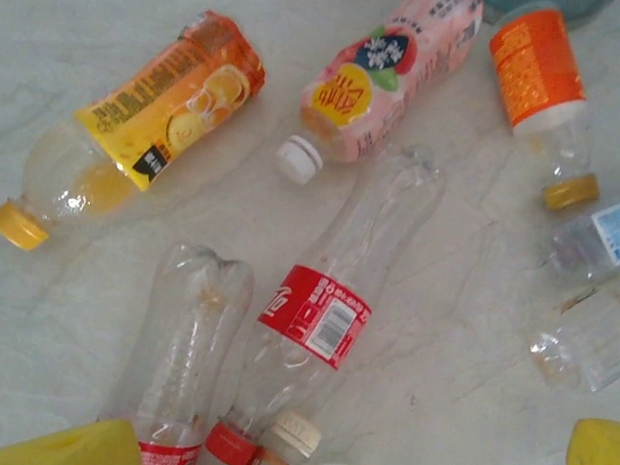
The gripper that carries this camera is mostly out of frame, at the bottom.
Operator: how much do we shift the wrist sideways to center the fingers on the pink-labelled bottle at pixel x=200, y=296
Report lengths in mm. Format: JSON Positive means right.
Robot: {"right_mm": -92}
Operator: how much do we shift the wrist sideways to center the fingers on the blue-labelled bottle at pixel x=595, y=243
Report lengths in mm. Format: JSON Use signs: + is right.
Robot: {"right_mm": 180}
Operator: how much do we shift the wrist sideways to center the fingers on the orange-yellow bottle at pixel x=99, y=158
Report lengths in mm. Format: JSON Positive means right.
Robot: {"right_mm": -158}
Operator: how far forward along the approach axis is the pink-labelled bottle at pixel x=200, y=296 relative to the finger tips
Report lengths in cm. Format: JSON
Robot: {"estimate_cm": 17}
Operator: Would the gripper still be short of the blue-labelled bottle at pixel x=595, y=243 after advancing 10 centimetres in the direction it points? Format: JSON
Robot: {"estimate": true}
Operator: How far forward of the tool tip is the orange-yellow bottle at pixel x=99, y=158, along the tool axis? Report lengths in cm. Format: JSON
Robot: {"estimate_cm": 21}
